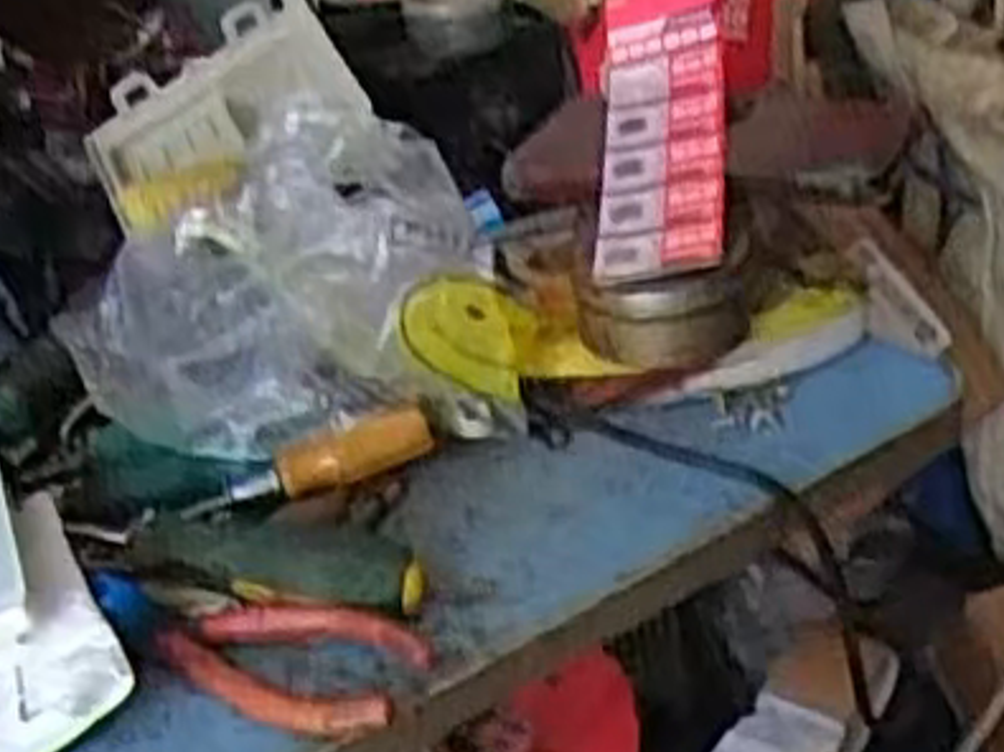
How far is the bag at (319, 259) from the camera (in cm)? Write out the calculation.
Endpoints: (57, 323), (521, 426)
Actual span ≈ 19.5 cm
Span in pixels = √((521 - 57)² + (426 - 323)²) = 475 px
Focal length ≈ 1650 px
Depth = focal length · actual span / span in pixels = 1650 · 19.5 / 475 = 67.7 cm
